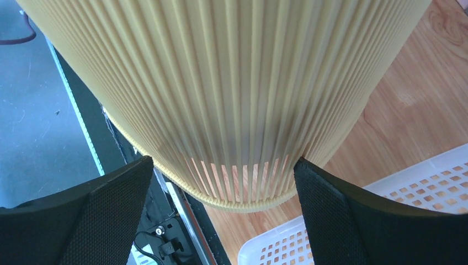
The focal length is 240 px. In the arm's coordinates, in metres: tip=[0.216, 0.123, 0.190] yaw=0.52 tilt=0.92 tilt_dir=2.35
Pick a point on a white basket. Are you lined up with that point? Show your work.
White basket: at (427, 186)
Where the gripper would land if lowered straight down: (222, 162)
Offset right in the image ≈ 0.175 m
Offset up in the image ≈ -0.038 m
Image right, in the arm's axes = (cos(yaw), sin(yaw)) = (cos(0.52), sin(0.52)) = (0.868, 0.497)
Image up, in the arm's axes = (-sin(yaw), cos(yaw)) = (-0.497, 0.868)
Move = offset right × image right + offset up × image up = 0.175 × (0.868, 0.497) + (-0.038) × (-0.497, 0.868) = (0.171, 0.054) m
Goal = tip + move = (0.216, 0.123) + (0.171, 0.054) = (0.387, 0.177) m
Distance to move = √(0.171² + 0.054²) = 0.179 m
Lined up (within 0.02 m)? 0.179 ≥ 0.02, so no
